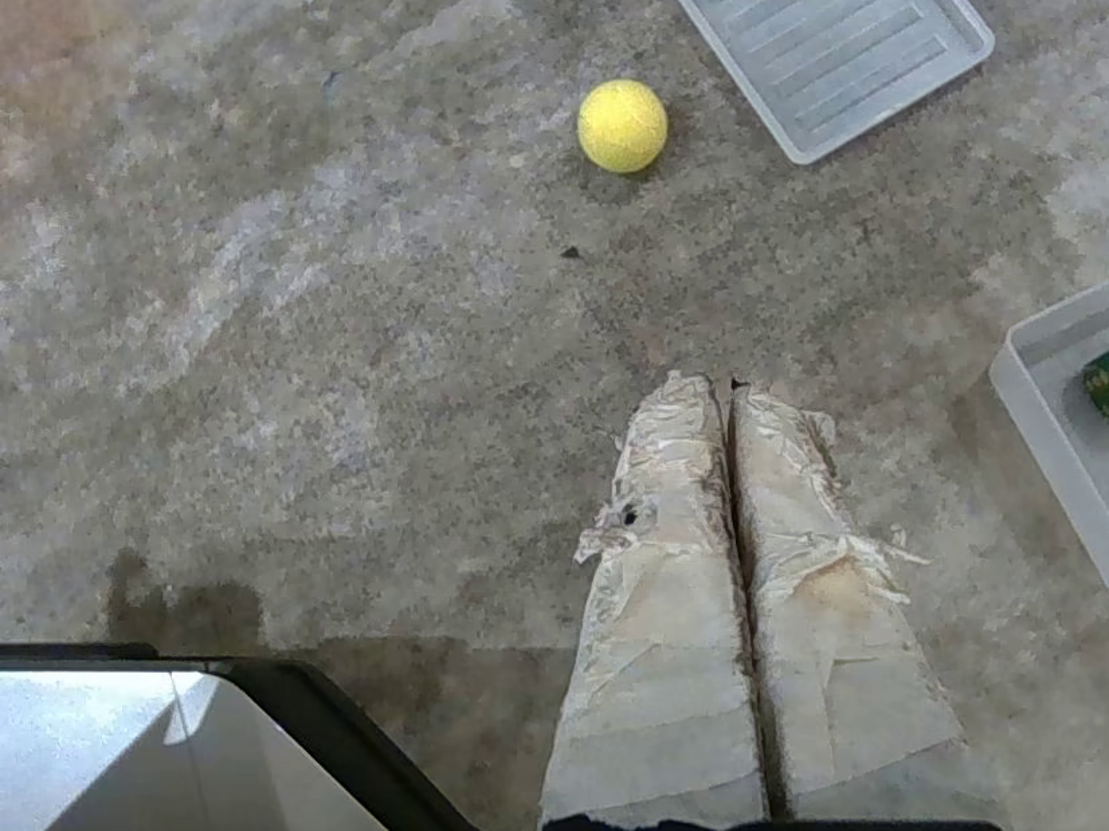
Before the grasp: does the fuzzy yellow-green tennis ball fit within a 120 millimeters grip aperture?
Yes.
